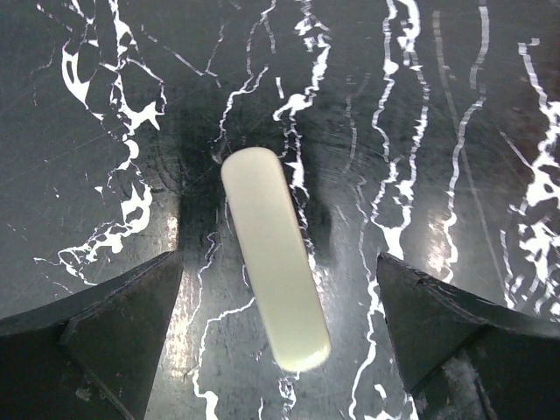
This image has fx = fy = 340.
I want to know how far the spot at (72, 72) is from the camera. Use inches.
approx. 6.9 inches
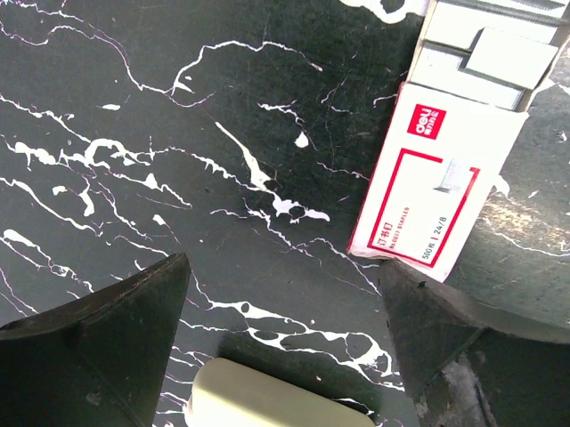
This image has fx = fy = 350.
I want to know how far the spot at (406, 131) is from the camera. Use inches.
approx. 4.6 inches
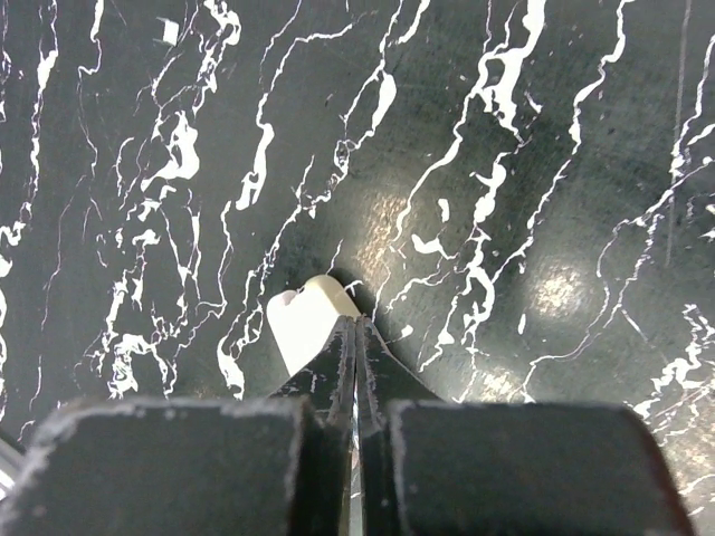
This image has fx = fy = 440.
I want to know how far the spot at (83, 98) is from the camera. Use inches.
approx. 11.3 inches
